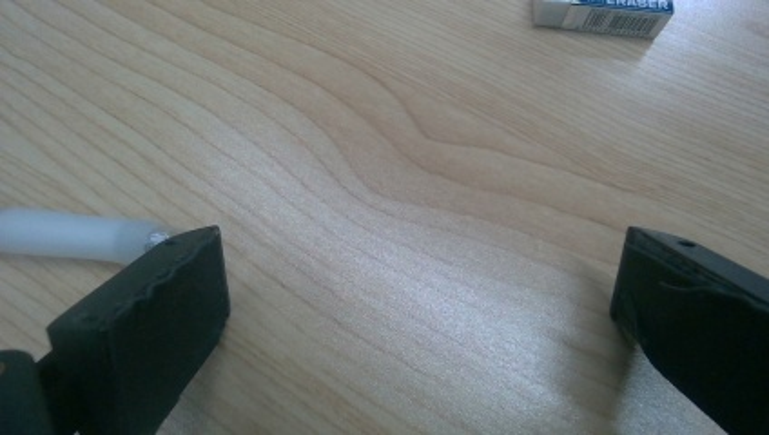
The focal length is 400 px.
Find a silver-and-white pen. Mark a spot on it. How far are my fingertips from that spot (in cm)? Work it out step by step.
Where the fingertips would meet: pixel (415, 240), depth ≈ 11.2 cm
Silver-and-white pen: pixel (64, 236), depth ≈ 9.6 cm
Ahead = object depth − fingertip depth = 9.6 − 11.2 = -1.6 cm
Right of the fingertips ≈ -8.7 cm
Down from the fingertips ≈ -0.2 cm
Distance = √(ahead² + right² + down²) = √((-1.6)² + (-8.7)² + (-0.2)²) = 8.8 cm
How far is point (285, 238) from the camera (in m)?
0.106
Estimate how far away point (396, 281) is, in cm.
10.0
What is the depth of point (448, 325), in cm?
9.6
